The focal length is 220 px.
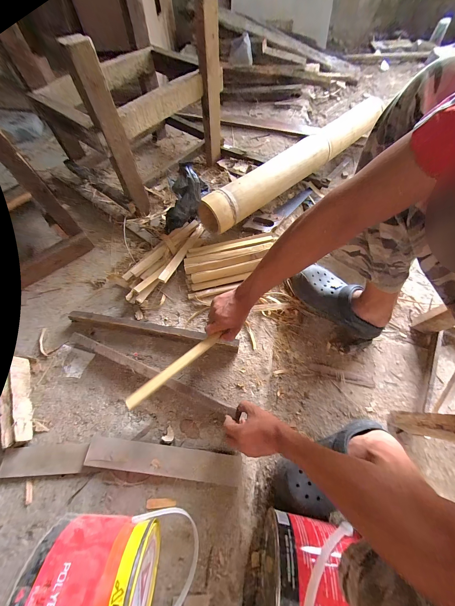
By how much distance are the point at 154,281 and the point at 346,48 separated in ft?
7.110

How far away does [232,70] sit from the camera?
1.142 meters

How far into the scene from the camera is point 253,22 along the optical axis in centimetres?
116.6

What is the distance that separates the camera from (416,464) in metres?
0.487

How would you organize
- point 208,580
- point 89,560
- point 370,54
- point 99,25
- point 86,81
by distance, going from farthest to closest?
point 370,54 > point 99,25 > point 86,81 > point 208,580 > point 89,560

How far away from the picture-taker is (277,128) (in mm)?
1025

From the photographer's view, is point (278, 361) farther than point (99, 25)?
No

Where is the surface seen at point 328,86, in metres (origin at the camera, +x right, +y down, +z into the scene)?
(0.609, -1.312, 1.310)

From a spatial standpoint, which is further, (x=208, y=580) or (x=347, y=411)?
(x=347, y=411)

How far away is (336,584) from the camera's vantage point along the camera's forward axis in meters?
0.323

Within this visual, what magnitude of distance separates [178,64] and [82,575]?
4.257ft

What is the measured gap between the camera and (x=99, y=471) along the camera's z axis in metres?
0.461

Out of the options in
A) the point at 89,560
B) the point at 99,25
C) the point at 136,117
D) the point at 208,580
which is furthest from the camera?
the point at 99,25

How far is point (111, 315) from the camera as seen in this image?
635 millimetres

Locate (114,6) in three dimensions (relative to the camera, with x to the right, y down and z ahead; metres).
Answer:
(-0.333, -0.873, 0.638)

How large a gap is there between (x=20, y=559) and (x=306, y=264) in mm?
772

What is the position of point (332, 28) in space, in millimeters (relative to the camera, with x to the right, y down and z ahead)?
(699, -1826, 1443)

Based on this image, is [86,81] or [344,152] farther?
[344,152]

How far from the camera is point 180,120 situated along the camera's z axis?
0.930 metres

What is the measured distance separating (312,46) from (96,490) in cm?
233.1

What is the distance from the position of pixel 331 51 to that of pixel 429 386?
2.088 metres

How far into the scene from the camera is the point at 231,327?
49.1 cm

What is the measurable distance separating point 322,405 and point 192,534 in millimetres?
386
